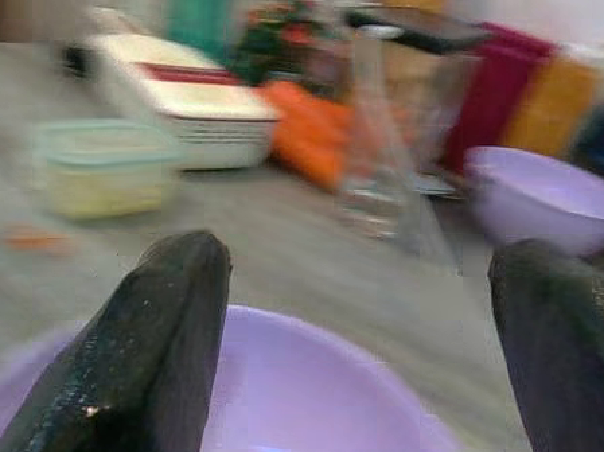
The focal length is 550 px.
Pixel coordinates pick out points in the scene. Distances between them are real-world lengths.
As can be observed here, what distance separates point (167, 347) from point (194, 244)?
2.7cm

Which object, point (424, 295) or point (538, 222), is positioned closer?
point (424, 295)

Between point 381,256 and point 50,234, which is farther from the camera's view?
point 381,256

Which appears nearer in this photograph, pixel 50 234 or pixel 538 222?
pixel 50 234

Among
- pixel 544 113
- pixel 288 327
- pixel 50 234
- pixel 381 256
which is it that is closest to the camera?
pixel 288 327

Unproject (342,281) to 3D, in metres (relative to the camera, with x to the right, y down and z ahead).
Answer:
(0.027, 0.037, 0.356)

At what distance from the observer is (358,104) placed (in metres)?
0.387

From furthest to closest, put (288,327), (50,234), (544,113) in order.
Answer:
(544,113)
(50,234)
(288,327)

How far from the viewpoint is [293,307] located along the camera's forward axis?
1.047 ft

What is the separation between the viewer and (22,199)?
0.358m

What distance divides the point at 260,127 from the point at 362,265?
0.485 ft

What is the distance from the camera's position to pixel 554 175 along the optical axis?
49.8 cm

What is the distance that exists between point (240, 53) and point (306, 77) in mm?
83

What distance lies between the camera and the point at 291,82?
2.092 ft

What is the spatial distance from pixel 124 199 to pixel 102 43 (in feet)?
0.795

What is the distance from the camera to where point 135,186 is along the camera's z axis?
0.351m

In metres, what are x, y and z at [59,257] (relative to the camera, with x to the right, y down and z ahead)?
(-0.136, 0.018, 0.311)

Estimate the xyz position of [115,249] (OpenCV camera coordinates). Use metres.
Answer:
(-0.111, 0.014, 0.330)

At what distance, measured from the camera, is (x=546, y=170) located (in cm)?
50.1

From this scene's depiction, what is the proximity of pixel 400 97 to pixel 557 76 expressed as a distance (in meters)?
0.240

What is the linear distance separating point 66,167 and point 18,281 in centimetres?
7.3

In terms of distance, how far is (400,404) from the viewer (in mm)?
191

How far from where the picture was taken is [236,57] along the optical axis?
2.165ft
